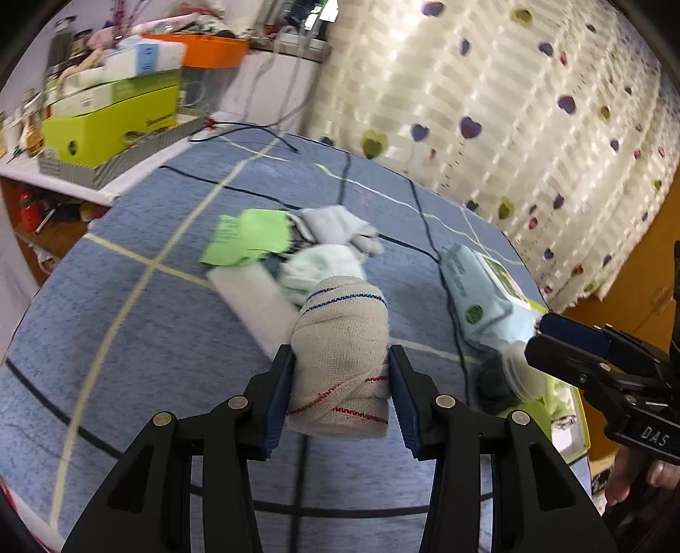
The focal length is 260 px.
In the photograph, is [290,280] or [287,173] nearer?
[290,280]

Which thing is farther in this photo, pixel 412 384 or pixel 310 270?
pixel 310 270

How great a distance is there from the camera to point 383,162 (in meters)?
0.581

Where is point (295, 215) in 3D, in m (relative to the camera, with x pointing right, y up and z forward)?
(-0.047, 0.077, 0.278)

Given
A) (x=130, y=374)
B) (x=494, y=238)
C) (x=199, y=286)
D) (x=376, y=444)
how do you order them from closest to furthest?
(x=130, y=374) < (x=376, y=444) < (x=199, y=286) < (x=494, y=238)

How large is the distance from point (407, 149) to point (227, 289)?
1.801 ft

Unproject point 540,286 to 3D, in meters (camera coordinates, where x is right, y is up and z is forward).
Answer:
(0.875, -0.005, 0.883)

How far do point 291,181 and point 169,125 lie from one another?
34.7cm

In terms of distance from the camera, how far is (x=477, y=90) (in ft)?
1.509

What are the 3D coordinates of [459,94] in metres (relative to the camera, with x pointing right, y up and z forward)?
(0.305, 0.478, 0.473)

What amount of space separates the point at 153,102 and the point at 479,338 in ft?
2.084

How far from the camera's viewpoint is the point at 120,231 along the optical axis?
198mm

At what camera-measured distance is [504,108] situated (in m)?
0.459

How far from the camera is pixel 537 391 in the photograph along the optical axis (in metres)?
0.191

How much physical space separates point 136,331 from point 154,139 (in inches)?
13.39

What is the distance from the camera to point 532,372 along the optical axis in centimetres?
20.5

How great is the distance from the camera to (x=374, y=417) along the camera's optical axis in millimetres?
95

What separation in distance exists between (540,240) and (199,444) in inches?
44.19

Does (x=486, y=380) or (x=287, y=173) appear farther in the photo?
(x=287, y=173)

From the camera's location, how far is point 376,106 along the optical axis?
0.502 m

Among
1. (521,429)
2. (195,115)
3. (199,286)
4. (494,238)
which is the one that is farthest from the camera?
(494,238)

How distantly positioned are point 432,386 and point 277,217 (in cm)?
20.9

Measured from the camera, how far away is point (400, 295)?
291mm
